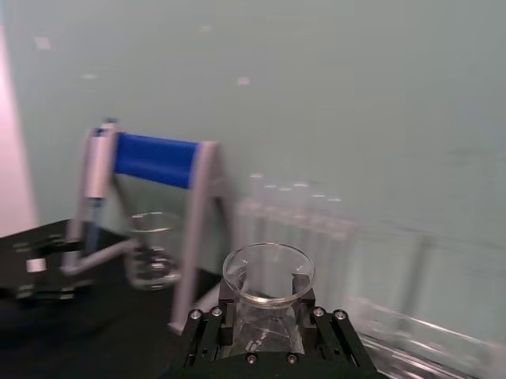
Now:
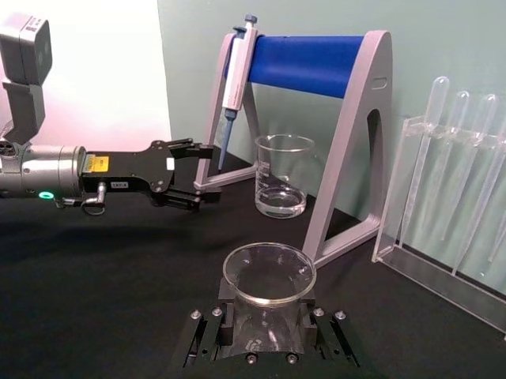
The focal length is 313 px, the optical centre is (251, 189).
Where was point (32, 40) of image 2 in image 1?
out of view
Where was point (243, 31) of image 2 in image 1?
[104, 130]
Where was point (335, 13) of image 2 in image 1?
[181, 114]
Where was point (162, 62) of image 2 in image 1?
[18, 140]
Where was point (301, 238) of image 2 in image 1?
[176, 305]
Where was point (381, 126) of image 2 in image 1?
[224, 205]
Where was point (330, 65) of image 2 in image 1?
[178, 163]
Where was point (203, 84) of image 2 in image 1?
[68, 163]
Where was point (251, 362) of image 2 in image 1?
on the gripper
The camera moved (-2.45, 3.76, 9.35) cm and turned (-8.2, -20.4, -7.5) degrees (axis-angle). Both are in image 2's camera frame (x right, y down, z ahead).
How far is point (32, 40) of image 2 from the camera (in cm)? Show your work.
In image 1: out of view, so can't triangulate
Estimated depth ≈ 22.3 cm
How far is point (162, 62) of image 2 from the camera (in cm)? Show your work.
In image 1: (18, 140)
Lens distortion: small
Without the rotation = (18, 140) rotated by (8.2, 20.4, 7.5) degrees = (164, 85)
Parallax in y = 85 - 62 = 23 px
Pixels from centre = 85 - 189 = -104 px
Depth = (focal length × move down - pixels from centre × move ahead) / parallax = (313 × 3.76 - (-104) × 9.35) / 23 = (1176.88 - (-972.4)) / 23 = 2149.28 / 23 = 93.4 cm
